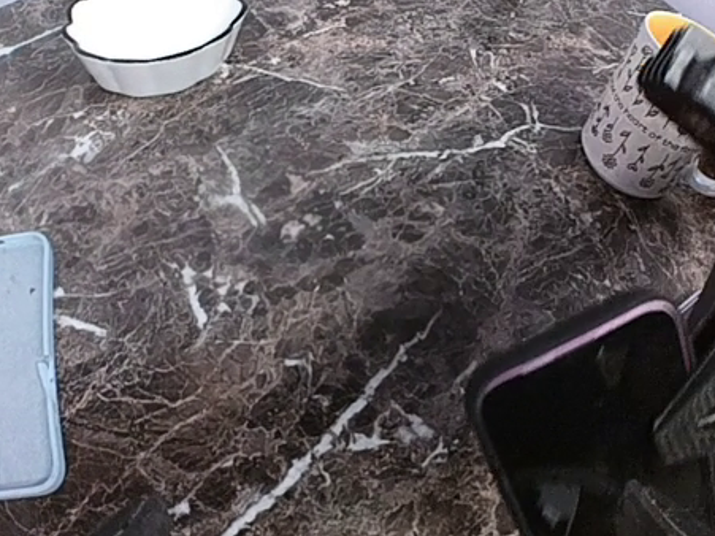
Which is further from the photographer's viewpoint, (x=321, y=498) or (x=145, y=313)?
(x=145, y=313)

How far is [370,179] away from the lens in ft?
1.145

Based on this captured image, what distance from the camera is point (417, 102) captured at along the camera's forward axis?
1.296 feet

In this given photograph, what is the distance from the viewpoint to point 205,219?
31.7 centimetres

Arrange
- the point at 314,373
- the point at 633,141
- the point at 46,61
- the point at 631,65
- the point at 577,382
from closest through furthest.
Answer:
the point at 577,382
the point at 314,373
the point at 631,65
the point at 633,141
the point at 46,61

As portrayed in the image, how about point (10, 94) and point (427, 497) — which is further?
point (10, 94)

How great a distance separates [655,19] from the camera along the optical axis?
30.8cm

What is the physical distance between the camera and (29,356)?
25.5 centimetres

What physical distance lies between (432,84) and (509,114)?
2.58 inches

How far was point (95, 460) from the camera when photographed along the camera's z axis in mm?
238

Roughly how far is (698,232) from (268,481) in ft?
1.169

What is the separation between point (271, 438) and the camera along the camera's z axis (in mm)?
258

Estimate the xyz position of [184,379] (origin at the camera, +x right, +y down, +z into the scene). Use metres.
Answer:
(-0.089, 0.058, 0.267)

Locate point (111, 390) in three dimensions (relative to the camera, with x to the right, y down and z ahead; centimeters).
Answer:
(-12.7, 6.4, 25.7)

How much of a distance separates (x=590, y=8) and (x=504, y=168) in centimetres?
31.1

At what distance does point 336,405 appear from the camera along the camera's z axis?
0.890 ft

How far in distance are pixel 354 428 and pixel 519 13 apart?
43.5 cm

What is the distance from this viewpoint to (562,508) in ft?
0.529

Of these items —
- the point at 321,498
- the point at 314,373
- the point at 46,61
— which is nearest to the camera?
the point at 321,498

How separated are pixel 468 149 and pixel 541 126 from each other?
0.076 metres

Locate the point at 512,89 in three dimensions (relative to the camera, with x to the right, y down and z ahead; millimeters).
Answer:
(128, -147, 420)

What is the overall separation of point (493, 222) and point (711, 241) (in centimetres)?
19.0

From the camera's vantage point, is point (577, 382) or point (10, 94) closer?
point (577, 382)
